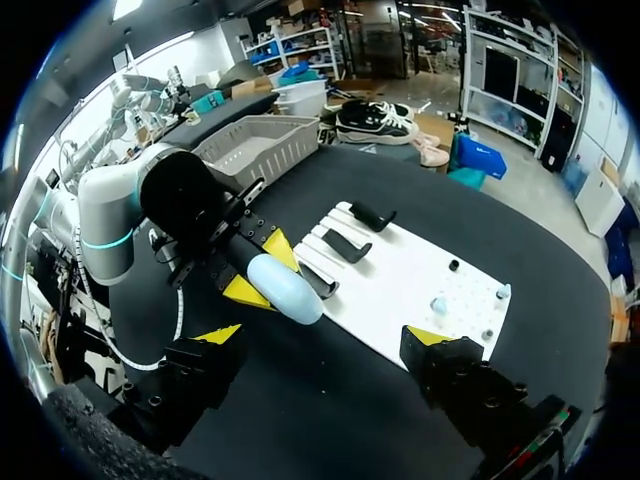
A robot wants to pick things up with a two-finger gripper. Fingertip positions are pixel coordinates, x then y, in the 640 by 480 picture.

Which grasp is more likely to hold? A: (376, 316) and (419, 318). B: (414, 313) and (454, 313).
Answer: B

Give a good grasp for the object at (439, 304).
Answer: [[420, 314], [447, 310]]

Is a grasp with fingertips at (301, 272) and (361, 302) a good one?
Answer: No

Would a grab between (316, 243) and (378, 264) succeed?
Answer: Yes

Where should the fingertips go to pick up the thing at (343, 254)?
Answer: [[336, 264], [355, 240]]

